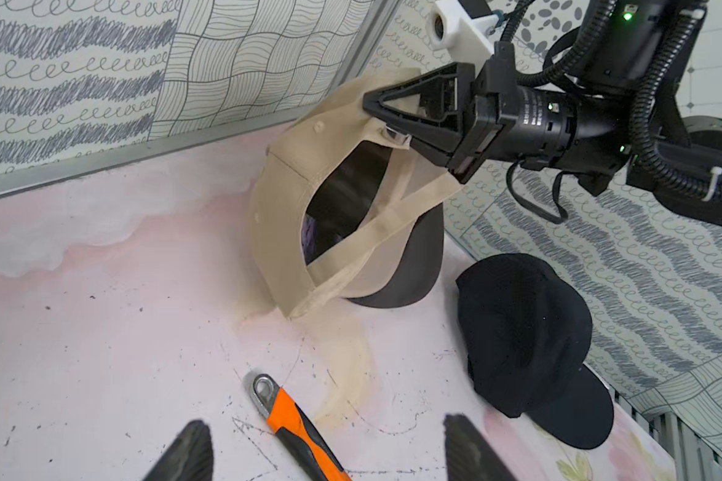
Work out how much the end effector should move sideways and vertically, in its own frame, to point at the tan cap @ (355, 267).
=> 23 mm to the right and 118 mm down
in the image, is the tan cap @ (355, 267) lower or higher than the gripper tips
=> higher
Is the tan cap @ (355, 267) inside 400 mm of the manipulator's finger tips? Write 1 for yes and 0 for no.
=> 1
